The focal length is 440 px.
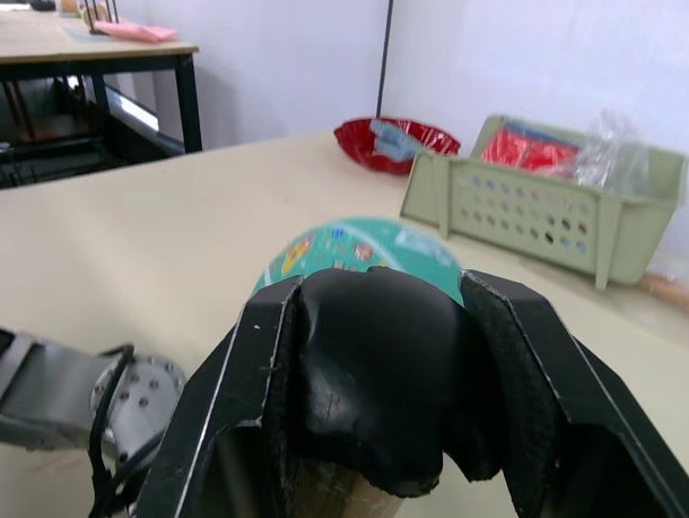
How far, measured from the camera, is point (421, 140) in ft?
2.861

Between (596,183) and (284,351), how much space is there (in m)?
0.556

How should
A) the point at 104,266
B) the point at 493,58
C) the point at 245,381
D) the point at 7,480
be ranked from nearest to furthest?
the point at 245,381, the point at 7,480, the point at 104,266, the point at 493,58

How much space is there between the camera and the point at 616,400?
0.059m

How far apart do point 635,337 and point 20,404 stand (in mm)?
533

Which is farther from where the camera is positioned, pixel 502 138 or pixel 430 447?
pixel 502 138

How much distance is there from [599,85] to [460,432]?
818 millimetres

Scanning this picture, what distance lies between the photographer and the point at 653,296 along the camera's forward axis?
20.32 inches

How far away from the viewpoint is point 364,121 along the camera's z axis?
34.73 inches

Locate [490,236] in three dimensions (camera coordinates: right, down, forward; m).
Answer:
(0.191, -0.029, 0.577)

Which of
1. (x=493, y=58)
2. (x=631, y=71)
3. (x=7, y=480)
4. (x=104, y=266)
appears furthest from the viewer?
(x=493, y=58)

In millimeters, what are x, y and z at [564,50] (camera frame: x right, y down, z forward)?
(370, -351, 739)

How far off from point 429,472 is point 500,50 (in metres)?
0.908

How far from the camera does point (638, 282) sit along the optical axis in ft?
1.701

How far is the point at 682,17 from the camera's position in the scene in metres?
0.618

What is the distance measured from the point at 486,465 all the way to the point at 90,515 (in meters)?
0.257

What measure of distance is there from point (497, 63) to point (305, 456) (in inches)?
35.79

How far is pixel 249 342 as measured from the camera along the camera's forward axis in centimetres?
6.7

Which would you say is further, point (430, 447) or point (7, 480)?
point (7, 480)

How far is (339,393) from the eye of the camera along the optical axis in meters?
0.067

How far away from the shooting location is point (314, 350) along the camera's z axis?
7.1cm

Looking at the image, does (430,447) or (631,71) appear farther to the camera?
(631,71)

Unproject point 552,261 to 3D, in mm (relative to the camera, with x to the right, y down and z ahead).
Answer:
(258, 3, 547)
